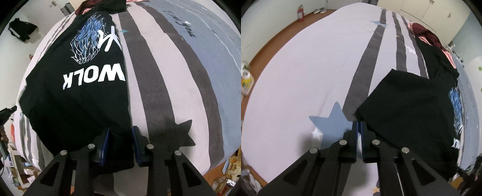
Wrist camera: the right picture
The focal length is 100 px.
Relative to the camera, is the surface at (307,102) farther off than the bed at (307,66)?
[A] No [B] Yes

A

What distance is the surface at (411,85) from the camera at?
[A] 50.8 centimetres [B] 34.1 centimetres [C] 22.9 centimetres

C

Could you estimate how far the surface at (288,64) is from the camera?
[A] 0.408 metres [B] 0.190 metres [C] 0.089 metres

B

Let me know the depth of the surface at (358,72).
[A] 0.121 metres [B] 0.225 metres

B

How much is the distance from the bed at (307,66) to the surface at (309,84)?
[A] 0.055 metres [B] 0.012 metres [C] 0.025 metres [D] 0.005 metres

A

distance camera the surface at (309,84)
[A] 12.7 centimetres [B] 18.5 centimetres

B

